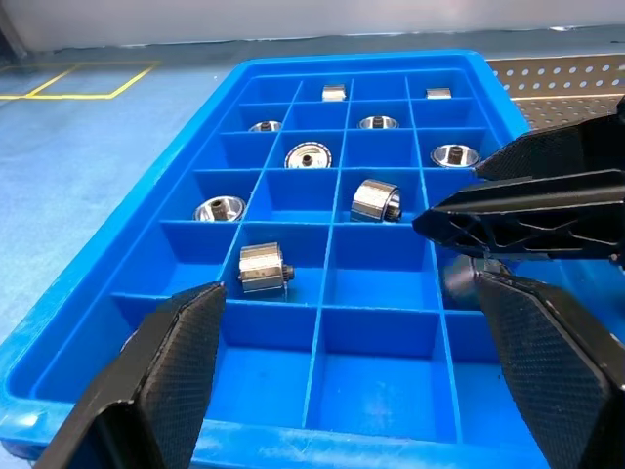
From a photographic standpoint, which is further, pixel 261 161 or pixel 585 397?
pixel 261 161

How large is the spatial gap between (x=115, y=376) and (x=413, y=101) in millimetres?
295

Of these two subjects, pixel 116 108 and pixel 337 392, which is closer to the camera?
pixel 337 392

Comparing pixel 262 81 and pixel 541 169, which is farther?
pixel 262 81

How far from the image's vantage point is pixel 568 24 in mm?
545

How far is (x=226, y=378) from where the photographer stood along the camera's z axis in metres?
0.176

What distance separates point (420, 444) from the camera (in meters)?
0.103

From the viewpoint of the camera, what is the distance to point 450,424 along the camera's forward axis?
0.132 m

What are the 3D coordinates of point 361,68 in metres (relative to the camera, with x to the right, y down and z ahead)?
(0.045, -0.152, 0.347)

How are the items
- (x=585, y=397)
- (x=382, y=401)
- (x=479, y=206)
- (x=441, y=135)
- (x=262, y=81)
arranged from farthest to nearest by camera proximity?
(x=262, y=81) → (x=441, y=135) → (x=382, y=401) → (x=479, y=206) → (x=585, y=397)

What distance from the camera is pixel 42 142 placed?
16.16 inches

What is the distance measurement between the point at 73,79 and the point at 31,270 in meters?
0.437

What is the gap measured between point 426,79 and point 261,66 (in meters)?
0.151

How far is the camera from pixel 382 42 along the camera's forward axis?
0.568m

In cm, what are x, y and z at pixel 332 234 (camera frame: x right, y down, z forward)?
(1.1, -0.1, 20.0)

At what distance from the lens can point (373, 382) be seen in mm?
170

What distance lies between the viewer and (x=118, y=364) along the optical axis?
65mm

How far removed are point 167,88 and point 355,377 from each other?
47.0cm

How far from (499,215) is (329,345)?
0.095m

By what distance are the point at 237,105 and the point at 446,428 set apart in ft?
0.934

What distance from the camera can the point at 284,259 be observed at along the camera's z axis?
22.1 cm

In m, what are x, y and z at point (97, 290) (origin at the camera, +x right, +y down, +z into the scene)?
(-0.094, 0.024, 0.167)

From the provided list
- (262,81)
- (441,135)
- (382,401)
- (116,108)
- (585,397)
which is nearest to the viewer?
(585,397)
